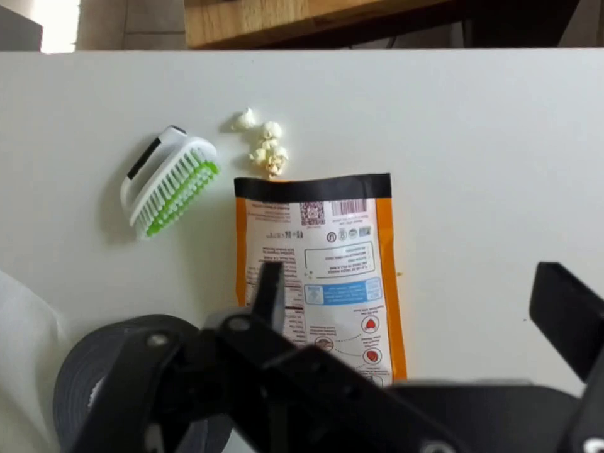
**Question:** What's the z-distance of the green-and-white brush near (171,182) from the camera? Report lengths in centimeters. Leave out the unit.
**Answer:** 39.4

**Question:** Give the true size of the green-and-white brush near (171,182) along its longest axis. Report lengths in centimeters. Leave out the unit.
**Answer:** 10.2

